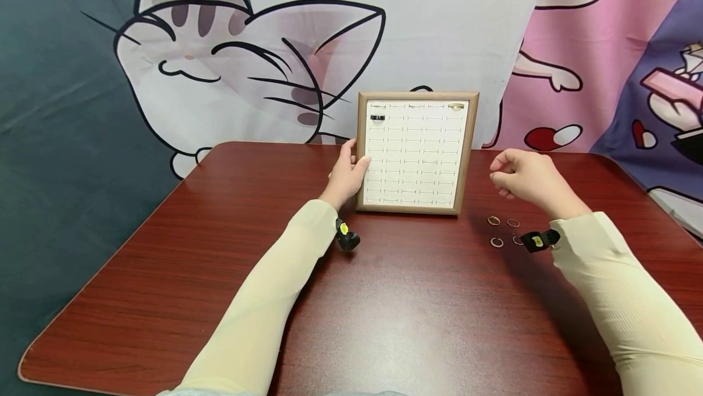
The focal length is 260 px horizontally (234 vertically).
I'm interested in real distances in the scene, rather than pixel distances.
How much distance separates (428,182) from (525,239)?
0.588ft

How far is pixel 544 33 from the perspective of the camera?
1.542 ft

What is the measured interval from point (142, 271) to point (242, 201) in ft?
0.697

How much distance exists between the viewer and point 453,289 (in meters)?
0.399

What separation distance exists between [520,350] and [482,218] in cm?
24.0

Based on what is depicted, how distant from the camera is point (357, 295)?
1.311 ft

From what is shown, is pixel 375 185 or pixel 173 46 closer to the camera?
pixel 375 185

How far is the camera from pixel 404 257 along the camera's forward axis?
0.444 meters

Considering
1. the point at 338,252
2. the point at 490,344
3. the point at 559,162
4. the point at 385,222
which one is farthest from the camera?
the point at 559,162

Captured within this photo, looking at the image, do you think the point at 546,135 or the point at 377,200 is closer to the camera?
the point at 377,200

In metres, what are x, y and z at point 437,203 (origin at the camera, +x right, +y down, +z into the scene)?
(0.161, 0.011, 0.491)

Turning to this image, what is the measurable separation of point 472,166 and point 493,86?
0.193 meters

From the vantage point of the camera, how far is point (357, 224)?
504 mm

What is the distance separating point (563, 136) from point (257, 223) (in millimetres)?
722

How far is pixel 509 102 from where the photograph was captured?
572 millimetres

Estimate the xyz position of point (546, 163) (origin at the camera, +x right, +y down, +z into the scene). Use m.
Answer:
(0.255, -0.050, 0.343)

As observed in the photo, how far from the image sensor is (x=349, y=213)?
0.530m

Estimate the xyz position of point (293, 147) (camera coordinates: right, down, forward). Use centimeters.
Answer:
(-15.8, -15.2, 71.8)

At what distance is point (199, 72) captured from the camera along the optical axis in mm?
593

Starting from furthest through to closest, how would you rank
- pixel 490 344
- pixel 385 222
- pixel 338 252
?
pixel 385 222
pixel 338 252
pixel 490 344

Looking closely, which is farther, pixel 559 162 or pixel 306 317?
pixel 559 162

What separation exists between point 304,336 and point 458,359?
0.662ft

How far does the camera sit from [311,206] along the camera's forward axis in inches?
15.77
